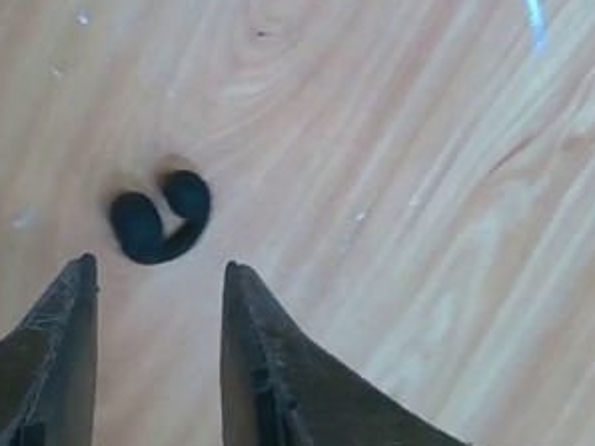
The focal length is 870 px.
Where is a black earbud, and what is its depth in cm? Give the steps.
Position in the image: (150, 249)
Opposite edges: (116, 238), (210, 200)
Size in pixels = √((210 − 116)² + (238 − 200)²) = 101 px
Physical size ≈ 2.6 cm
Distance = focal length × physical size / size in pixels = 870 × 2.6 / 101 = 22.4 cm
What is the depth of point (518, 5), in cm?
22.9
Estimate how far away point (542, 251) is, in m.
0.25
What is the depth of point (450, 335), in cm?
24.9
